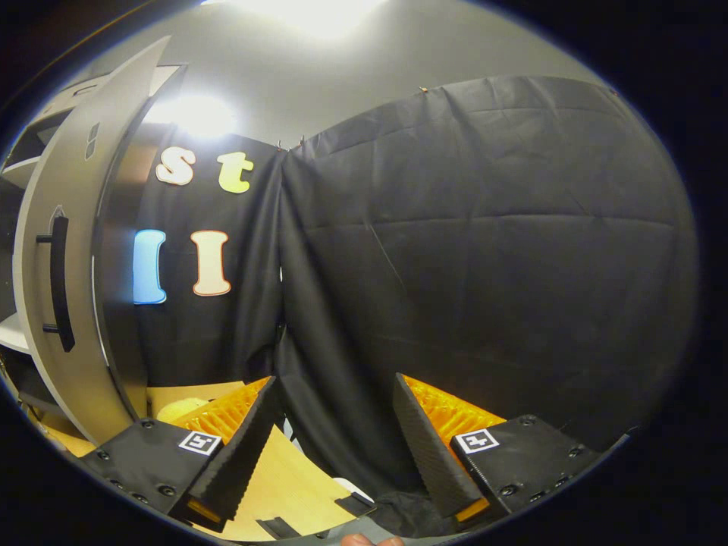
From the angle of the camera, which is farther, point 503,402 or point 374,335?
point 374,335

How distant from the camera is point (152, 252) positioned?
1.955ft

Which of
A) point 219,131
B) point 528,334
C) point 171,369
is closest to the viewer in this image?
point 528,334

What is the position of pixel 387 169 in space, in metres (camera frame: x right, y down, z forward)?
(0.083, -0.382, 0.721)

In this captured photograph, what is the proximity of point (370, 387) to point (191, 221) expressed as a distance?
1.023 metres

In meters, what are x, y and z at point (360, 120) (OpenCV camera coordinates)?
(0.008, -0.716, 0.814)

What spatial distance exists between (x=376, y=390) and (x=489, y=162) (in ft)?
2.809

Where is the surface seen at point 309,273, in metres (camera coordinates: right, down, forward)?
(-0.221, 0.002, 0.966)

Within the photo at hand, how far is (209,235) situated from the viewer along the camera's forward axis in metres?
0.870

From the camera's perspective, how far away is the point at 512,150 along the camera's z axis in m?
0.455

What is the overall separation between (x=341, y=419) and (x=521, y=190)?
3.595 ft

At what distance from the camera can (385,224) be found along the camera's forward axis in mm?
718

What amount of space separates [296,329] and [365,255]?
1.725 feet

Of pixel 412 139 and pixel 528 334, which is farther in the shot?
pixel 412 139

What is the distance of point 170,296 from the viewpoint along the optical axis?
698mm

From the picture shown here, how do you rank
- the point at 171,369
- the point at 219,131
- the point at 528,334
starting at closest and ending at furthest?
1. the point at 528,334
2. the point at 171,369
3. the point at 219,131

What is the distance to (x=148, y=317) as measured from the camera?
602 mm

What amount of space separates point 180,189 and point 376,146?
31.81 inches

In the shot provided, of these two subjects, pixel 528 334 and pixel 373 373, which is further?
pixel 373 373

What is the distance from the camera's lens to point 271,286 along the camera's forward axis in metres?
1.072

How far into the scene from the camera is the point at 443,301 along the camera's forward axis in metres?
0.588

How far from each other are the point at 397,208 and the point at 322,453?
4.062 feet

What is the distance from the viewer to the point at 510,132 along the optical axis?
1.470 feet
